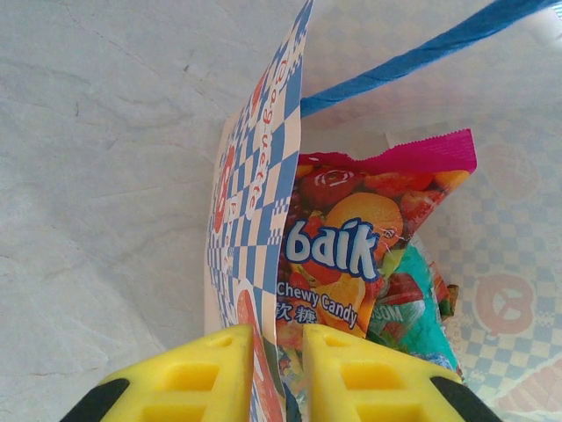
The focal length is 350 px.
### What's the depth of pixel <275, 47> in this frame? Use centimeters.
~39.8 cm

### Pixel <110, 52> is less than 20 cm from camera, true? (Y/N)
N

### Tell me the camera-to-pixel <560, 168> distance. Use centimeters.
~24.2 cm

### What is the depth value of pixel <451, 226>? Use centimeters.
~33.0 cm

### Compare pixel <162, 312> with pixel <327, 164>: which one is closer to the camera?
Pixel <327, 164>

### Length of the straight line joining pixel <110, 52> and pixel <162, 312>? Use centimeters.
~25.6 cm

